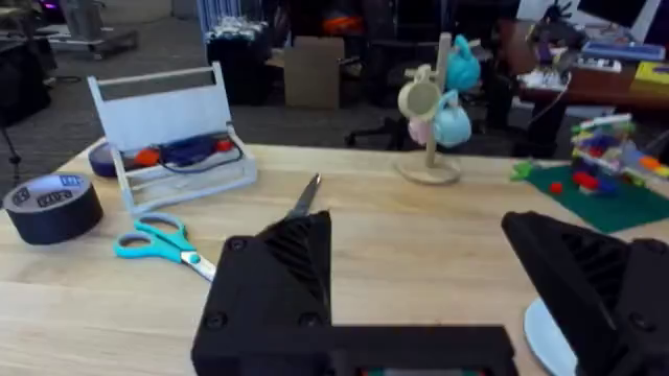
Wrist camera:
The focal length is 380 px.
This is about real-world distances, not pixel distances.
the spot at pixel <153, 188> distance from the spot at pixel <301, 88>: 110 inches
nearer item, the spot at pixel <534, 200> vs the spot at pixel <301, 88>: the spot at pixel <534, 200>
the spot at pixel <301, 78> vs the spot at pixel <153, 188> depth delta: 103 inches
the spot at pixel <293, 189> camera depth: 23 inches
the spot at pixel <628, 229> camera distance: 20 inches
distance camera to the spot at pixel <401, 302>: 16 inches
the spot at pixel <401, 302> distance from the spot at pixel <628, 229>: 13 inches
the spot at pixel <293, 189> ↔ the spot at pixel <301, 78> distance: 108 inches
